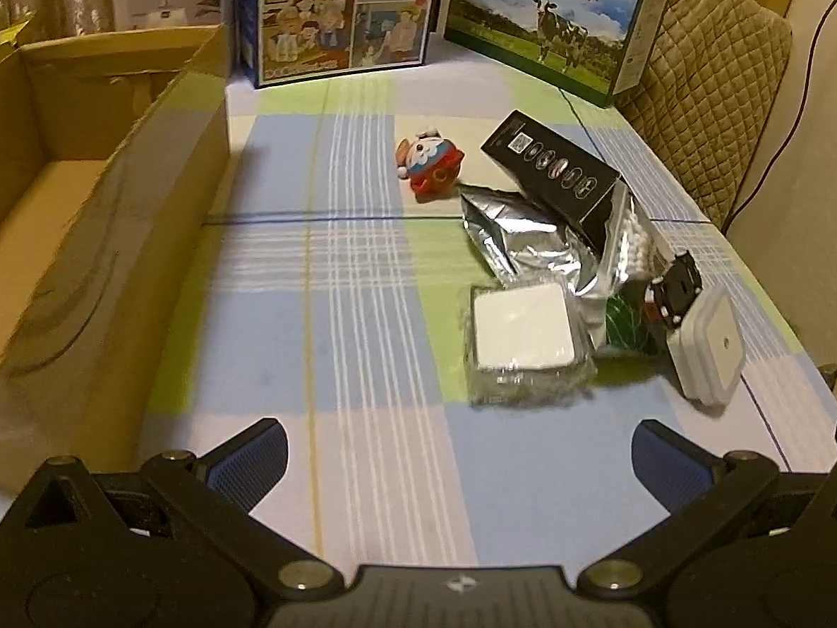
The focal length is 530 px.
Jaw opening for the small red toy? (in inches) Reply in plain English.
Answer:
The real-world width of the small red toy is close to 1.9 inches.
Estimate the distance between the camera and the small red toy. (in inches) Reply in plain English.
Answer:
In camera coordinates, the small red toy has a depth of 16.4 inches.
